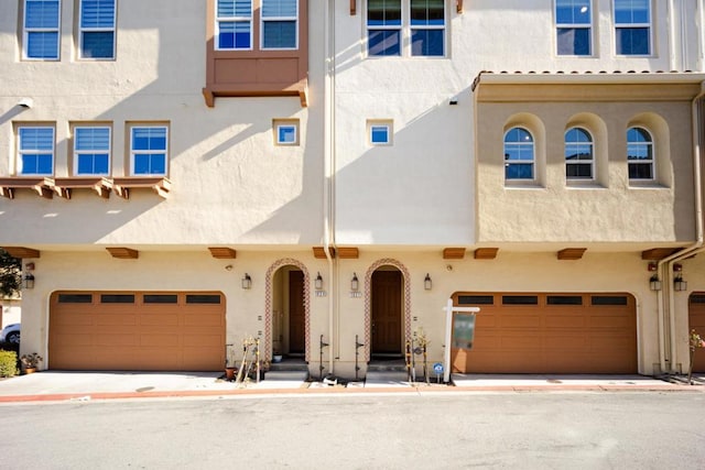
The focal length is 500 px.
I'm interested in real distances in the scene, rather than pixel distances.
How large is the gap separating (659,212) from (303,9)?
9.54m

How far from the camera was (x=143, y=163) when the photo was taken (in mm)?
12195

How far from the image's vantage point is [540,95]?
1145 centimetres

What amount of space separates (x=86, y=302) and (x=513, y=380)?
439 inches

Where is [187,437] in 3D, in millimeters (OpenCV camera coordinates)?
(-2663, 3278, 8117)

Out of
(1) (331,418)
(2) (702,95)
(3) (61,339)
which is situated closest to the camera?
(1) (331,418)

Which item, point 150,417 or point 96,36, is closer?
point 150,417

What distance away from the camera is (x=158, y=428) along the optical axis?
8.61 meters

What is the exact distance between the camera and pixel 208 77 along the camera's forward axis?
12.0m

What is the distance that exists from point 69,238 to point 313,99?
261 inches

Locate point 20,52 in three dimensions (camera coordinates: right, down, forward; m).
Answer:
(-8.19, -4.51, 12.38)

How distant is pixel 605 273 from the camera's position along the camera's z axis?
12734 mm

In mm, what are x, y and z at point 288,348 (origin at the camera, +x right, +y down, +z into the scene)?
(-1867, 3287, 14539)

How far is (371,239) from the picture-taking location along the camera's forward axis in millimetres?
11719

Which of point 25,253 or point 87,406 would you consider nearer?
point 87,406

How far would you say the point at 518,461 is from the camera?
701 centimetres

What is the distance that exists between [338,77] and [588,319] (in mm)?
8761

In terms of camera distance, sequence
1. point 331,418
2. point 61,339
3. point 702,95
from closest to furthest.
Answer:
point 331,418
point 702,95
point 61,339

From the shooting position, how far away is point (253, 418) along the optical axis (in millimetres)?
9148

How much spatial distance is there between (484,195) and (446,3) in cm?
488

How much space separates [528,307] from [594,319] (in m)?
1.70

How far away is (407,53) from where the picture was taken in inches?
482
